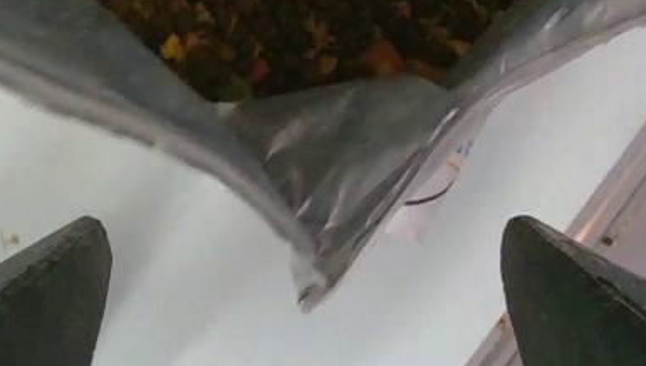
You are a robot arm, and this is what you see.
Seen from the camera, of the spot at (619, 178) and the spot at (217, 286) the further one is the spot at (619, 178).
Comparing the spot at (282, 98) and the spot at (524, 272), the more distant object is the spot at (282, 98).
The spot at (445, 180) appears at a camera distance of 0.45 m.
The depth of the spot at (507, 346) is 0.50 m.
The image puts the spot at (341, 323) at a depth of 0.45 m.
